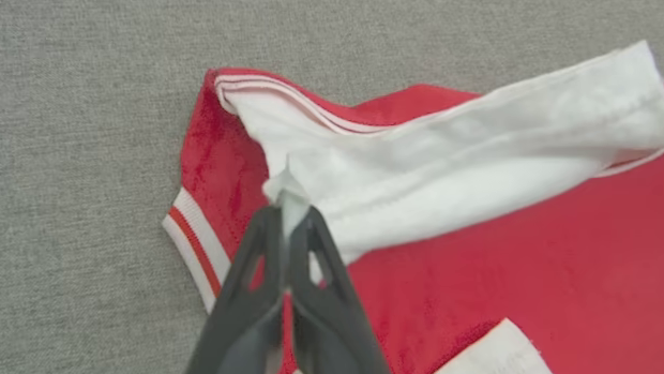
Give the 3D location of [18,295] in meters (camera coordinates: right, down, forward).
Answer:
(-0.097, 0.034, 0.151)

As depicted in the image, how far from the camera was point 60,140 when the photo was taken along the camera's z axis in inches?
6.75

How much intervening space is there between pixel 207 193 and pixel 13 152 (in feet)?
0.22

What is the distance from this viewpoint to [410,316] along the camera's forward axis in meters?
0.20

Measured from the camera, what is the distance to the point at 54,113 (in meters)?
0.17

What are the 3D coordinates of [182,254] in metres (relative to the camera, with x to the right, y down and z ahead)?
(-0.051, 0.023, 0.175)

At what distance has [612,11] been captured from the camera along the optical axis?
0.33 metres

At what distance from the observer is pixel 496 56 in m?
0.27

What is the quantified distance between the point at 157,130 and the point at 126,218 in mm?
36

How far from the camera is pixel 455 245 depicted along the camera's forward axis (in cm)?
22.0

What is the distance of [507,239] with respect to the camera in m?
0.23

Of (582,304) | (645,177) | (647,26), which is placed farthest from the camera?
(647,26)

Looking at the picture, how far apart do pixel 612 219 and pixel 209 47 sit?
0.20 meters

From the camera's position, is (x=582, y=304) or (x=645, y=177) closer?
(x=582, y=304)

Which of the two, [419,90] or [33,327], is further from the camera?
[419,90]

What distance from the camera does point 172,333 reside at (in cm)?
16.6

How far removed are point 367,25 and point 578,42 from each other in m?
0.13

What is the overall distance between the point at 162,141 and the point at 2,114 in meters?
0.06

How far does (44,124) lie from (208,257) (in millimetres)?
74

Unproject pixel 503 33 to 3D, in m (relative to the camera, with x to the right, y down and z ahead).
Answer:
(0.087, -0.079, 0.280)

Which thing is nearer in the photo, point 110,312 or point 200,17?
point 110,312

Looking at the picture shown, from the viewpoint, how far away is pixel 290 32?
8.93 inches

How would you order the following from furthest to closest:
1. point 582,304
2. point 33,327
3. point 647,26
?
point 647,26
point 582,304
point 33,327
